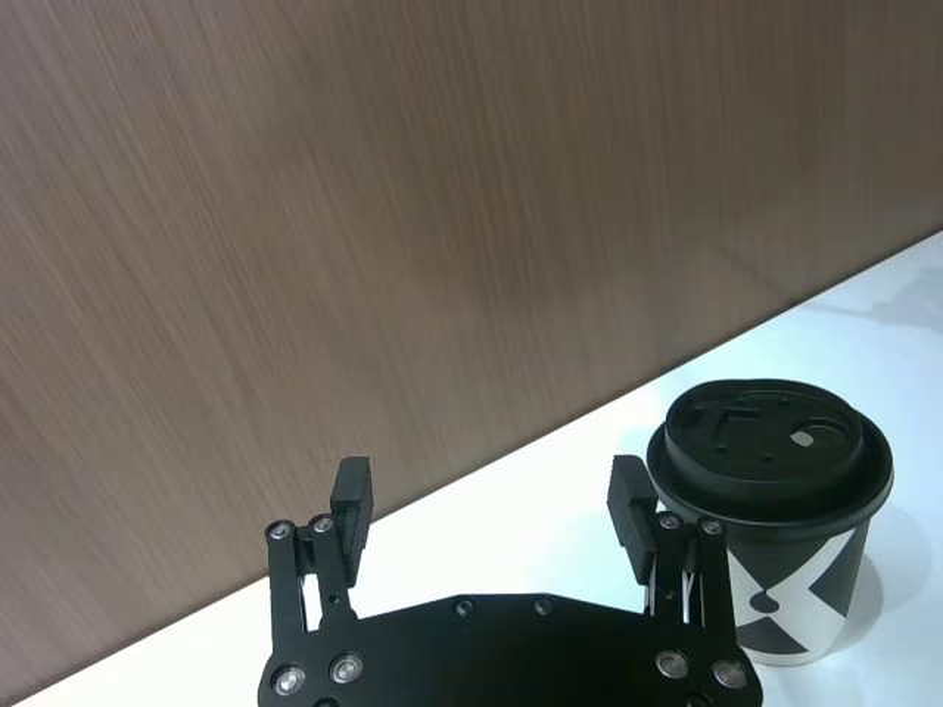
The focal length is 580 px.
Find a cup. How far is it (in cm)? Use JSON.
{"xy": [774, 457], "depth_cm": 21.5}
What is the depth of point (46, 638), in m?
0.35
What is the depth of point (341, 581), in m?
0.15
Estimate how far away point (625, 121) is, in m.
0.41
